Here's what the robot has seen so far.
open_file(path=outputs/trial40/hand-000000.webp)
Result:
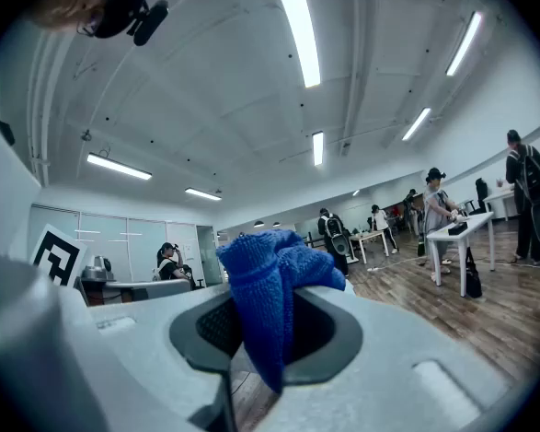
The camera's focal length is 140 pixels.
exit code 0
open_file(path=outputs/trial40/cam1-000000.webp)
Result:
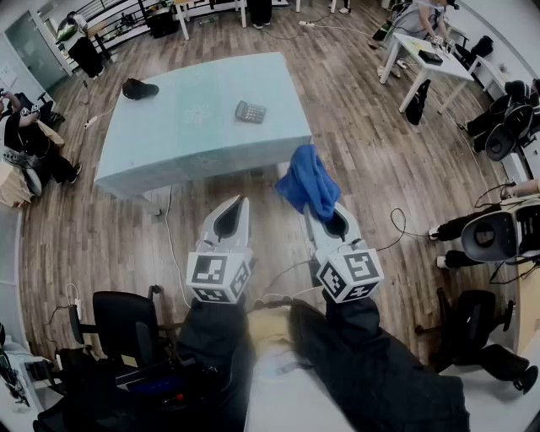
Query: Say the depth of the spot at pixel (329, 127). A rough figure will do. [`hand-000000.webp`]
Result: Approximately 9 feet
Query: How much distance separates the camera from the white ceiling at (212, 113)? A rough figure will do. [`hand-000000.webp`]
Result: Approximately 7 feet
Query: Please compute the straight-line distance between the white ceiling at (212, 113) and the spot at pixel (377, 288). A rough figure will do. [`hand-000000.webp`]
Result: Approximately 14 feet
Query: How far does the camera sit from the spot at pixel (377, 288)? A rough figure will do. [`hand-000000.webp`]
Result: Approximately 6 feet
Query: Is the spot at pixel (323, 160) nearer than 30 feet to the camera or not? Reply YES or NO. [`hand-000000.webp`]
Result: YES
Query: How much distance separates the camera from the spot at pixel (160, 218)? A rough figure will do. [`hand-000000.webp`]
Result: Approximately 10 feet
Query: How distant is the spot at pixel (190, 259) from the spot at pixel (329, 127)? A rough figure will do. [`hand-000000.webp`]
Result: Approximately 17 feet
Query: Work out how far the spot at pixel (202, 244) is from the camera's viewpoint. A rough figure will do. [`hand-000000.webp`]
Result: Approximately 16 feet
